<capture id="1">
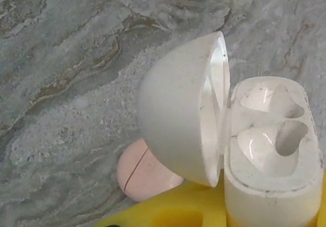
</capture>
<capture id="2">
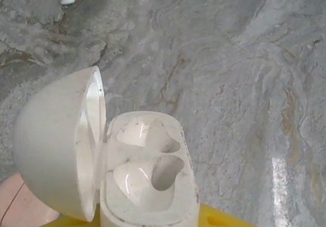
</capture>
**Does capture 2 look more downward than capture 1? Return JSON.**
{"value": "no"}

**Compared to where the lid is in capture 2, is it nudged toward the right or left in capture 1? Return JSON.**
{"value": "right"}

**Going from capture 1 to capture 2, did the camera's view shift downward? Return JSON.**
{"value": "no"}

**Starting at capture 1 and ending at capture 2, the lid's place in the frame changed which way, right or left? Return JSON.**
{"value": "left"}

